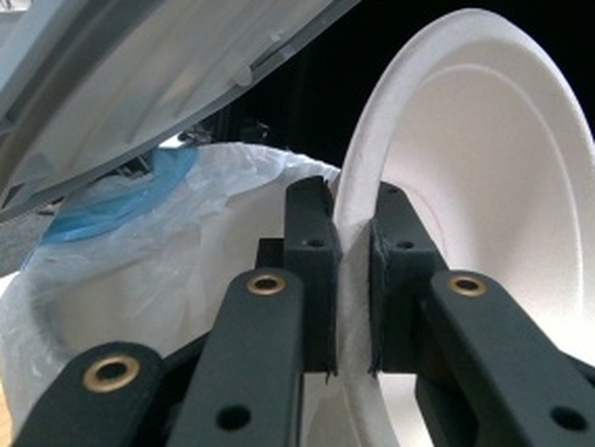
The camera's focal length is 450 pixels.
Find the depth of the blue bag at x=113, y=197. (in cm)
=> around 20.0 cm
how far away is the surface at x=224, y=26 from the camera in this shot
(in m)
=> around 0.173 m
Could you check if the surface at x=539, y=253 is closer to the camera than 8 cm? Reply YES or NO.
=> NO
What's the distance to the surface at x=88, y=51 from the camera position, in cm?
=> around 7.8 cm
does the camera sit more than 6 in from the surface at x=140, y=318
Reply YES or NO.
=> YES
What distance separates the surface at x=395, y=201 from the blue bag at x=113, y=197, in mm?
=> around 140 mm
